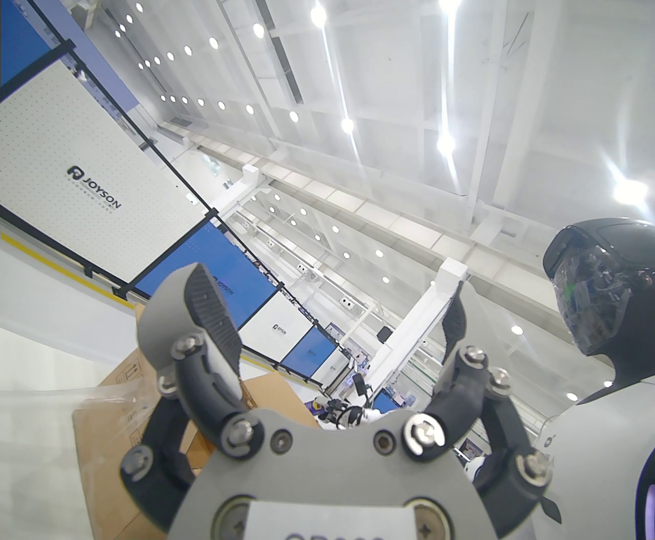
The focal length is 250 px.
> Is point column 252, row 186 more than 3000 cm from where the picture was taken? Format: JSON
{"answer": false}
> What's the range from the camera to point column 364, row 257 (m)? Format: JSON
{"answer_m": 12.22}
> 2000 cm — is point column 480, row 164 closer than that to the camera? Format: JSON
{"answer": true}
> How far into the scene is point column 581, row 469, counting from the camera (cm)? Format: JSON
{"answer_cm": 23}
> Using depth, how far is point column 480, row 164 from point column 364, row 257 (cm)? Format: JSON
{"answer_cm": 632}
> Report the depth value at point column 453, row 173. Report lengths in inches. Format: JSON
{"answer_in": 314}
